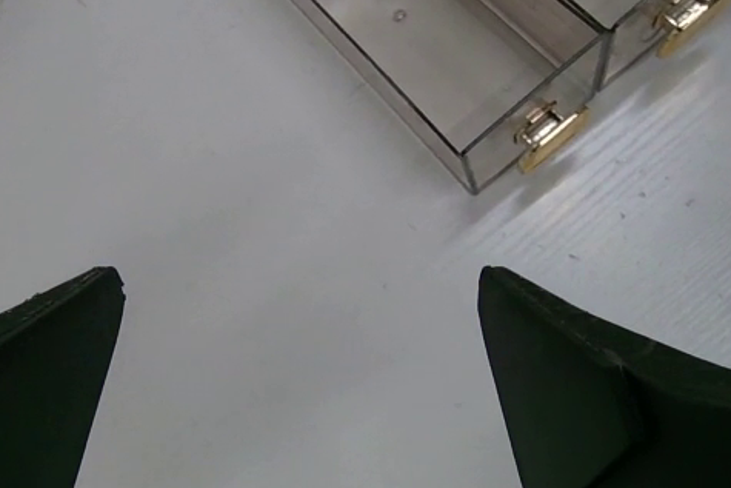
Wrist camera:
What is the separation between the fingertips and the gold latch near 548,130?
approx. 0.165 metres
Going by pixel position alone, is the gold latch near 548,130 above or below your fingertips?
above
